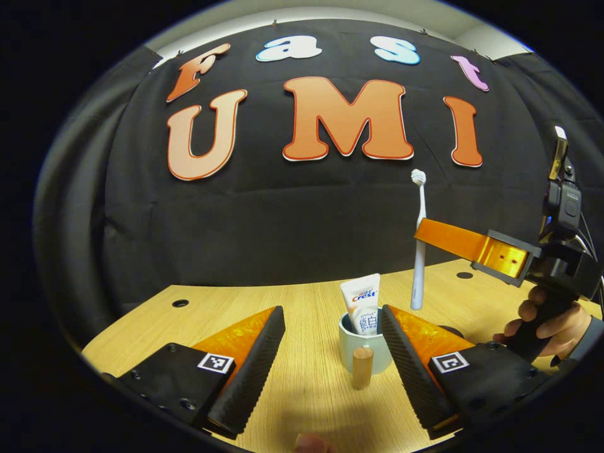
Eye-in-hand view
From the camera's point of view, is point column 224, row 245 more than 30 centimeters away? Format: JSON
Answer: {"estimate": true}
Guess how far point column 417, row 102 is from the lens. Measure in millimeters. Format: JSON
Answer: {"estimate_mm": 469}
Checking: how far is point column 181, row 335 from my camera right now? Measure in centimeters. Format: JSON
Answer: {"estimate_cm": 32.7}
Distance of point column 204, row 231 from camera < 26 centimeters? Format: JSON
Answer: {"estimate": false}
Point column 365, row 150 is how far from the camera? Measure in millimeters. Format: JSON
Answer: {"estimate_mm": 506}
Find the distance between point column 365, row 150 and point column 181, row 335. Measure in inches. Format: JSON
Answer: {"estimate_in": 27.8}
